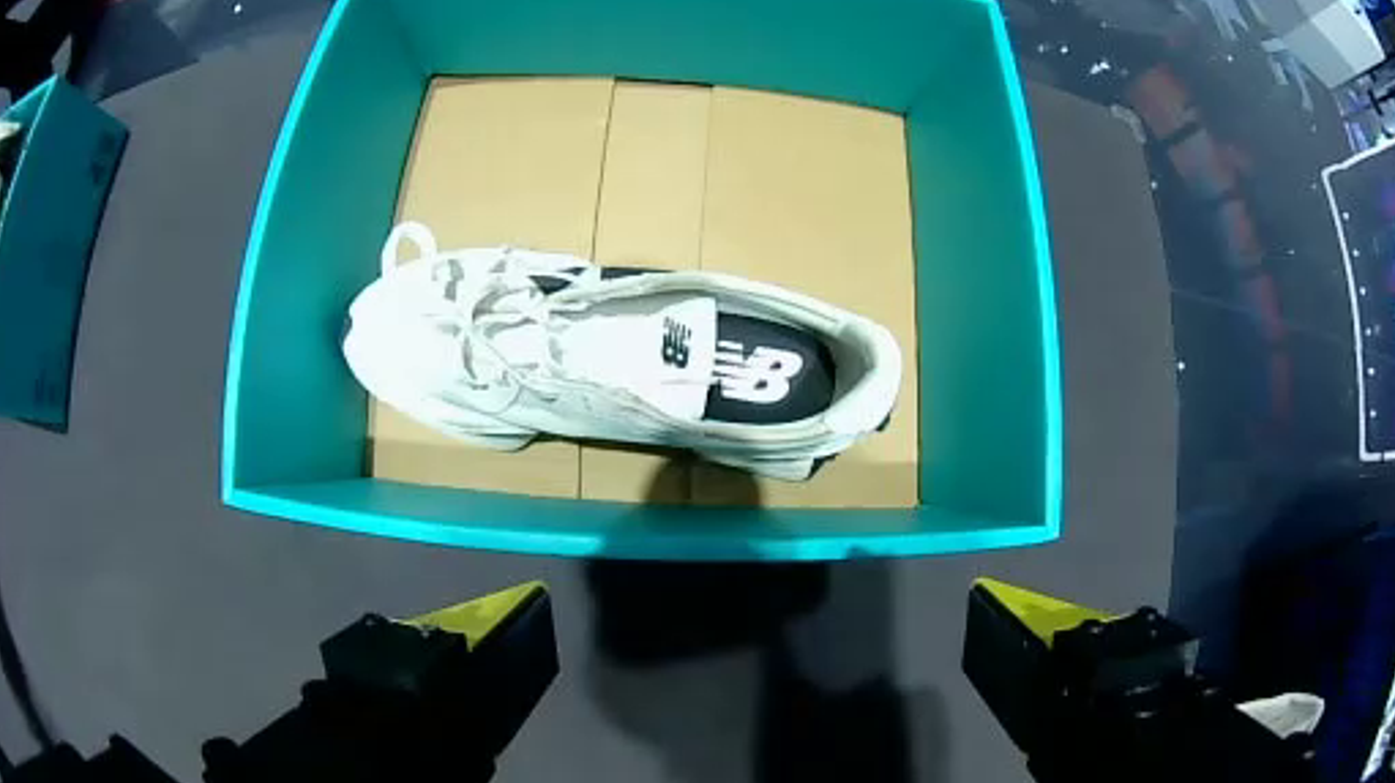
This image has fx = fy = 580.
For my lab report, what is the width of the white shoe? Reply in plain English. Approximately 0.075 m.
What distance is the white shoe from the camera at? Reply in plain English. Looks like 0.244 m.
